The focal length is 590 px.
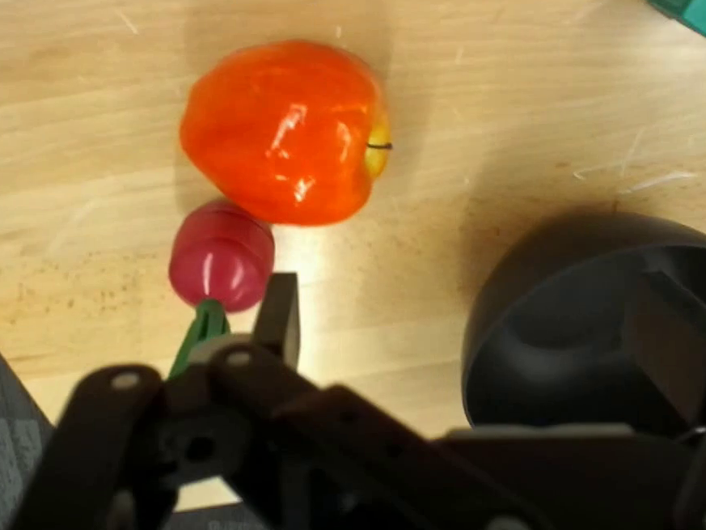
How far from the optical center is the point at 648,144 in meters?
0.31

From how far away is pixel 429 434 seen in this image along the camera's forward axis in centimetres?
44.1

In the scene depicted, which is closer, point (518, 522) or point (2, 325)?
point (518, 522)

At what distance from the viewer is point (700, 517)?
6.7 cm

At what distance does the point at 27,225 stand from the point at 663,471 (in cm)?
32.3

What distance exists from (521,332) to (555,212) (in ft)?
0.28

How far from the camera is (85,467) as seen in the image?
3.36 inches

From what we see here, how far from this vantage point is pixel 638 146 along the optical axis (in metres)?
0.31

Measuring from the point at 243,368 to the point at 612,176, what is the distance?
272 millimetres

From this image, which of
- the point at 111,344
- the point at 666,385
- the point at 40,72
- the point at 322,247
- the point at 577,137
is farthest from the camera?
the point at 111,344

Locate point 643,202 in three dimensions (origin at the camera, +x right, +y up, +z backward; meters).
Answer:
(0.163, 0.035, -0.330)

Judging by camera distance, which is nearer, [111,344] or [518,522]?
[518,522]

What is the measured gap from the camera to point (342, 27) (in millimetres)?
267

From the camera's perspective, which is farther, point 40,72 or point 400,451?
point 40,72

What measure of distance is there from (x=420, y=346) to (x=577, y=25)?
20.8 cm

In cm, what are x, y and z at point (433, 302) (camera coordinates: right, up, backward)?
(4.9, -2.3, -36.3)

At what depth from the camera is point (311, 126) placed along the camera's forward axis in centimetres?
21.8

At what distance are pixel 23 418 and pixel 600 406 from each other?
5.620 feet

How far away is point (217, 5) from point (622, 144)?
211mm

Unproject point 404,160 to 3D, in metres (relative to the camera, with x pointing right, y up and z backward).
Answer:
(0.027, 0.054, -0.306)

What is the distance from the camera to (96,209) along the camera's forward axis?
315mm

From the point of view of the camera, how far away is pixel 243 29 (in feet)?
0.87

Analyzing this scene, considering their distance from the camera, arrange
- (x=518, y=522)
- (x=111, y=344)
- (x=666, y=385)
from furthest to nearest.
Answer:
(x=111, y=344) → (x=666, y=385) → (x=518, y=522)
